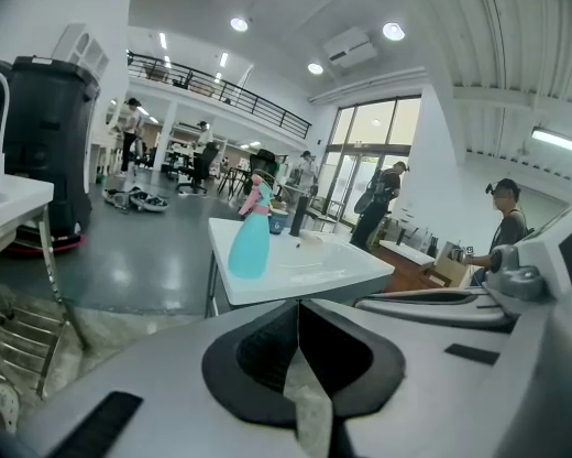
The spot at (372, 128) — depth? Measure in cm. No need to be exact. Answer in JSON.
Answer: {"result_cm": 425}
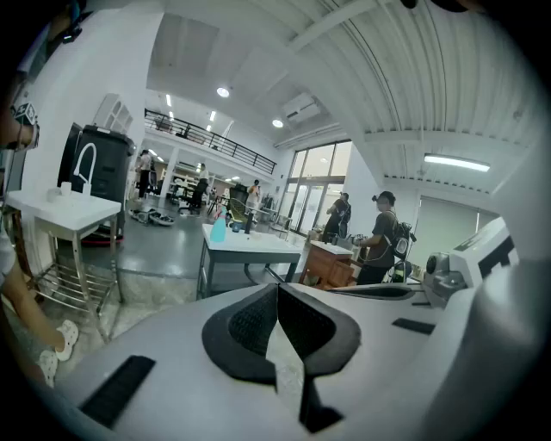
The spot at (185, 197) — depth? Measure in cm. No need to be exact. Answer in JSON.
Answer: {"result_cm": 336}
